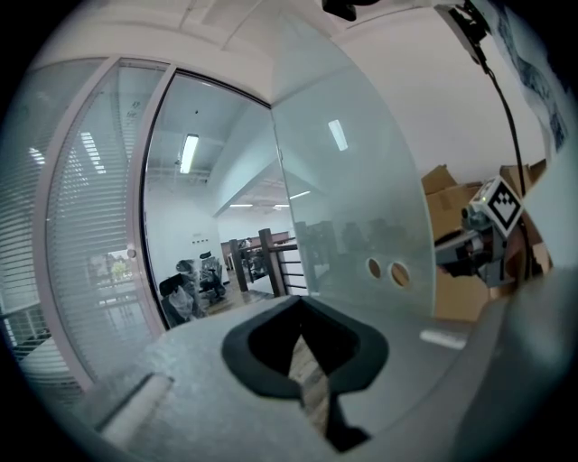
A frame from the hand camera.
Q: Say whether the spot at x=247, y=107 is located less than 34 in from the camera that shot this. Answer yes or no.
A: No.
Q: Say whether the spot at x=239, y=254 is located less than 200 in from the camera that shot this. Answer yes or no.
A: Yes.
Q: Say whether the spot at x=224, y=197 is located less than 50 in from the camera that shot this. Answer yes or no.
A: No.
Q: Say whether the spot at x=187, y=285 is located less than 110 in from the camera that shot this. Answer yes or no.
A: Yes.
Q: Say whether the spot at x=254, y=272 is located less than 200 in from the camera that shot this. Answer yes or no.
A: Yes.
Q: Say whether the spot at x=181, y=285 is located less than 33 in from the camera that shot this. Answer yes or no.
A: No.
